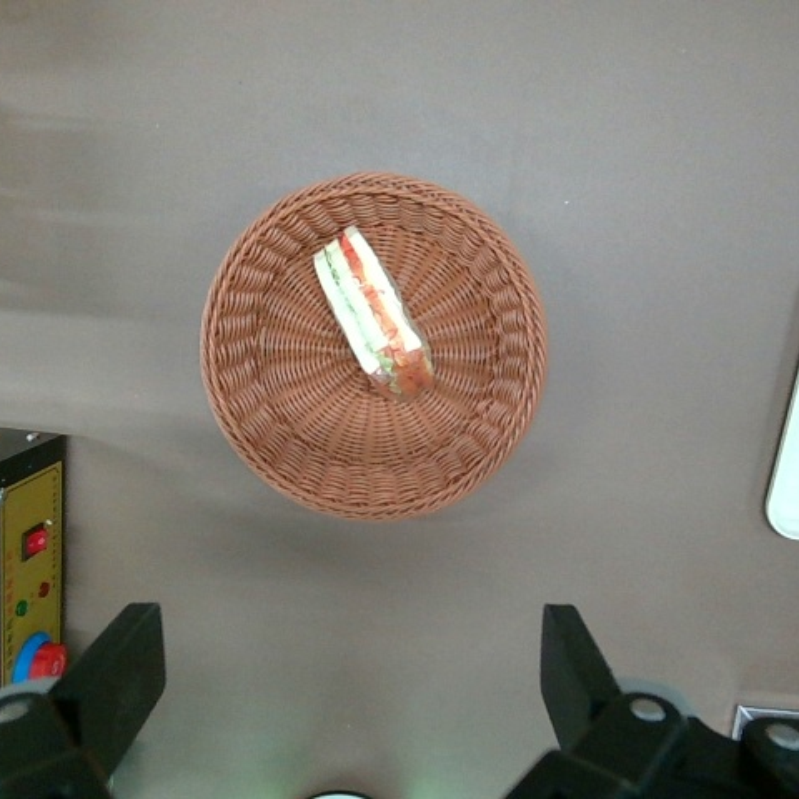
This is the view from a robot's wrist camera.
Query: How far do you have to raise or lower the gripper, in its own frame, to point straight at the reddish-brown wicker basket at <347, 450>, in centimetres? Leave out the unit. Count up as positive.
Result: -6.0
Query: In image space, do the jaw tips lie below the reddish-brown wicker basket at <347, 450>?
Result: yes
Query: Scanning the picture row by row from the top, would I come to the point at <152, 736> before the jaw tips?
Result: no
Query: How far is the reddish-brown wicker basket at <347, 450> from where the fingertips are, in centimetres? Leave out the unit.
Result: 44.3
